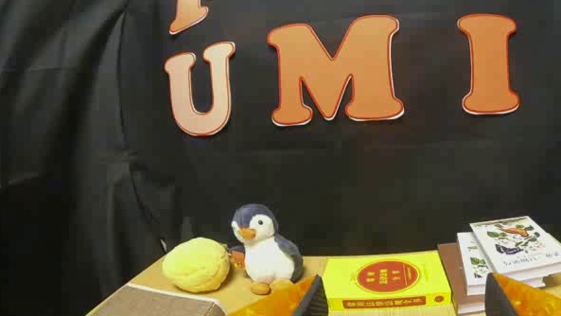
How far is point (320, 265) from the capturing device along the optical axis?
2.380 feet

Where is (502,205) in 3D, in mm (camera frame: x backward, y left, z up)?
(-667, -583, -157)

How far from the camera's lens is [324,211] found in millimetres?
870

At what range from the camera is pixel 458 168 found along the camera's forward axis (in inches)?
27.64

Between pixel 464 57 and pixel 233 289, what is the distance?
872 millimetres

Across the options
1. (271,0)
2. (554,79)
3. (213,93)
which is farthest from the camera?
(213,93)

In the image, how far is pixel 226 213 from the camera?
102.9cm

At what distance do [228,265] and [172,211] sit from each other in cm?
53.6

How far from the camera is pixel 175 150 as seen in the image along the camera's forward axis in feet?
3.502

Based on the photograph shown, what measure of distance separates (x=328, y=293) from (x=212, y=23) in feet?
3.028

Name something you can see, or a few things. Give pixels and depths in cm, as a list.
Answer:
- plush penguin (263, 252): 65.4 cm
- yellow box (386, 281): 54.0 cm
- yellow fuzzy ball (198, 265): 66.2 cm

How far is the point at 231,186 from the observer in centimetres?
99.2

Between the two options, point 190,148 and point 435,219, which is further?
point 190,148

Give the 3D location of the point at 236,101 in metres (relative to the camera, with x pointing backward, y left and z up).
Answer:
(-0.918, 0.138, 0.186)

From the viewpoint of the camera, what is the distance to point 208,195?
1.044 meters

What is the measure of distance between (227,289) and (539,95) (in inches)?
38.39

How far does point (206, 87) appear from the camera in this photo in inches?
37.65
